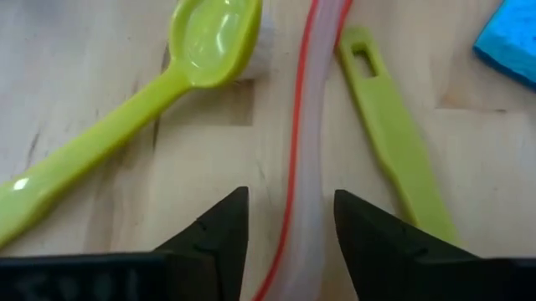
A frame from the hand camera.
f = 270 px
<question>How much left-right adjustment before the fingers are lined up with the blue sponge?</question>
<answer>Approximately 0.097 m to the right.</answer>
<question>What is the remaining forward travel for the fingers to reach the blue sponge?</question>
<answer>It's 0.036 m.</answer>
<question>I'd like to know the vertical offset, gripper frame, from my fingers' line to the blue sponge.</question>
<answer>0.060 m up relative to the gripper axis.</answer>
